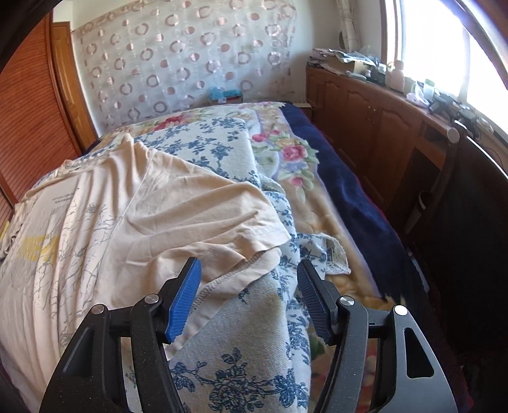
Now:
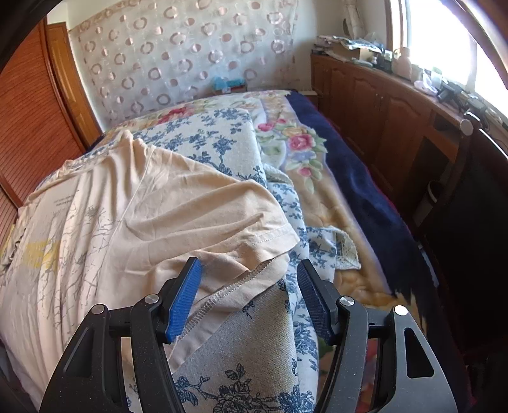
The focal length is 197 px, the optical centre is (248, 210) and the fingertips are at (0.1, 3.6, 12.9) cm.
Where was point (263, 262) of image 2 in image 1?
[258, 252]
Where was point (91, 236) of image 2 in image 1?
[92, 230]
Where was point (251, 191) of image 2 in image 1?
[246, 191]
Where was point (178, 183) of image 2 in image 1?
[179, 184]
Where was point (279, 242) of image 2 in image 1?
[272, 237]
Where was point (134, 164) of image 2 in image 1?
[136, 165]
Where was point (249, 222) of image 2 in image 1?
[245, 218]
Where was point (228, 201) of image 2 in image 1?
[225, 200]
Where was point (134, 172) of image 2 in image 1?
[136, 172]
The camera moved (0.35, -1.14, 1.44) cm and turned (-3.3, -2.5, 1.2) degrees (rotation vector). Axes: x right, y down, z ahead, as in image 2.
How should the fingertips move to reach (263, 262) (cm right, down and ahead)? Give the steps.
Same point in image 1: (258, 252)
Lens distortion: small
Corrected for the turn = (258, 252) rotated by (3.3, 2.5, -1.2) degrees = (267, 240)
Shift in y = 240 - 262 = -22 px
Pixels from centre = 240 - 210 = 30 px
Depth = (focal length × move down - pixels from centre × move ahead) / shift = (197 × (-1.14) - 30 × 1.44) / (-22) = (-224.58 - 43.2) / (-22) = -267.78 / (-22) = 12.2 cm
Right of the camera = (x - centre x) × depth / focal length = (263 - 248) × 12.2 / 197 = 0.9 cm
Down from the camera = (y - centre y) × depth / focal length = (262 - 210) × 12.2 / 197 = 3.2 cm
From the fingertips = (right, down, depth) - fingertips = (0.9, 3.2, 12.2) - (0.1, 3.6, 12.9) = (0.8, -0.4, -0.7) cm
Between the fingers? yes
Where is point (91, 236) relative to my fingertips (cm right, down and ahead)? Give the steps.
Same point in image 1: (92, 230)
Lens distortion: too large to triangulate
Depth ≈ 15.0 cm
Right of the camera ≈ -15.8 cm
Down from the camera ≈ 2.6 cm
From the fingertips = (right, down, depth) - fingertips = (-15.8, 2.6, 15.0) - (0.1, 3.6, 12.9) = (-15.9, -1.0, 2.1) cm
Between the fingers? no
